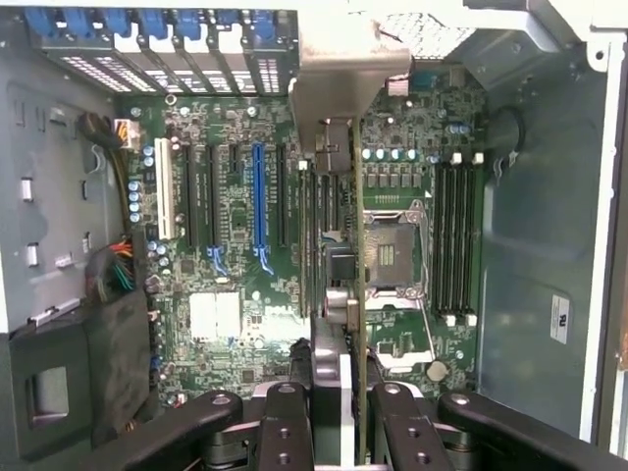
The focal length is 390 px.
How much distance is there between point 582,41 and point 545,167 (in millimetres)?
87

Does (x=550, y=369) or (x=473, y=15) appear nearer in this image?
(x=473, y=15)

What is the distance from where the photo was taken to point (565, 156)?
24.4 cm

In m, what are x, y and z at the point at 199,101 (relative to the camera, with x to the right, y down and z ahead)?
(-0.099, -0.121, 0.336)

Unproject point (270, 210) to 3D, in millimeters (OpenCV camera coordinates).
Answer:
(-38, -26, 347)

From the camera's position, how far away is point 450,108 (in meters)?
0.348

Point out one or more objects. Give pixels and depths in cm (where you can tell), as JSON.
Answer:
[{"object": "green motherboard", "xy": [236, 325], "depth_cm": 35.4}, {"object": "gpu", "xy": [339, 266]}]

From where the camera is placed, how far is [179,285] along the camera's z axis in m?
0.351

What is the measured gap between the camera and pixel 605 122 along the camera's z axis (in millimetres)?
207

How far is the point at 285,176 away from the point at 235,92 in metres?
0.082

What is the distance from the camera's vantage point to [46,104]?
0.240 m

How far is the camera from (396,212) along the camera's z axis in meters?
0.354

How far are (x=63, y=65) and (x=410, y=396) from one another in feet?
0.941

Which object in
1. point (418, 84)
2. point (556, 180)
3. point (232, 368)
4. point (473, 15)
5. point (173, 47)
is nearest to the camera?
point (473, 15)

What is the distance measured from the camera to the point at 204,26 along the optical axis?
0.224m

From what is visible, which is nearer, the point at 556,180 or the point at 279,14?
the point at 279,14

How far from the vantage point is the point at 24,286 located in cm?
21.6

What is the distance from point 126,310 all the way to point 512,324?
0.308 m
